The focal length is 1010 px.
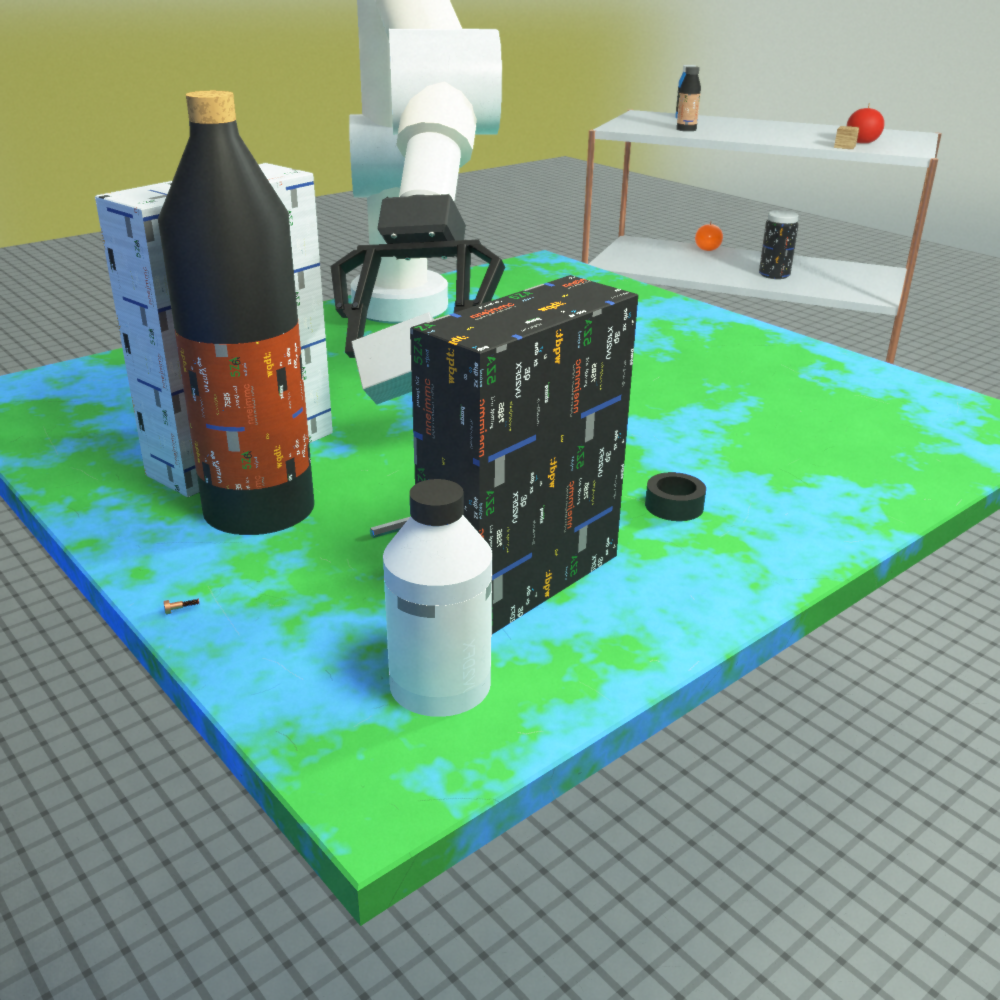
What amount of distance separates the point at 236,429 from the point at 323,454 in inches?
6.60

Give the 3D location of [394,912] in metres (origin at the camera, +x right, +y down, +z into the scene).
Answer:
(-0.165, 0.646, 1.585)

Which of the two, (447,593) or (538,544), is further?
(538,544)

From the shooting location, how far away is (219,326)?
2.273 feet

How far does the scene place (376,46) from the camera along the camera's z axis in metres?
1.084

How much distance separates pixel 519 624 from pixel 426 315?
11.19 inches

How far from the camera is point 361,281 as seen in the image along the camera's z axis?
0.861m

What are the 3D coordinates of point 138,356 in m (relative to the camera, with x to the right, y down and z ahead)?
(-0.282, -0.112, 0.788)

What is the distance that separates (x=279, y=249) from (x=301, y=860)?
1255 millimetres

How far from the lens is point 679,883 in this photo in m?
1.640

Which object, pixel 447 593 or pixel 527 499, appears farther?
pixel 527 499

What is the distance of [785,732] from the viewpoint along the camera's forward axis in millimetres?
1951

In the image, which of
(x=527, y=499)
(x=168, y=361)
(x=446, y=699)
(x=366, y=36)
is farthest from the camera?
(x=366, y=36)

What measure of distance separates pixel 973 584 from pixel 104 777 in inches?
76.77

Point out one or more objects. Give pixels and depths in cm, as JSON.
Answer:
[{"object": "bolt", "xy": [178, 605], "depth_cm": 68.5}, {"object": "box", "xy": [530, 429], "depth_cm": 62.1}]

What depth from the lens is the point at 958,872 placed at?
5.468 feet

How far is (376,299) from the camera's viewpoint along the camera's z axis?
117.5cm

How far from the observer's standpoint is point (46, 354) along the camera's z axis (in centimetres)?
358.7
